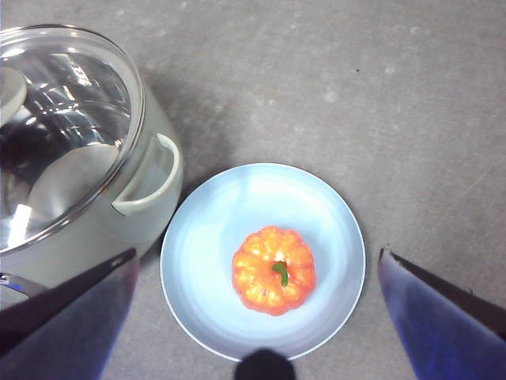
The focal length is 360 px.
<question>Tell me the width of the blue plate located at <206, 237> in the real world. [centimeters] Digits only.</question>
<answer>20.2</answer>
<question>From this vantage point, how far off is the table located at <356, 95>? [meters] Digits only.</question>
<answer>0.456</answer>
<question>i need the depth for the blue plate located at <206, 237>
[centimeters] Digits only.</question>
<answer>38.7</answer>
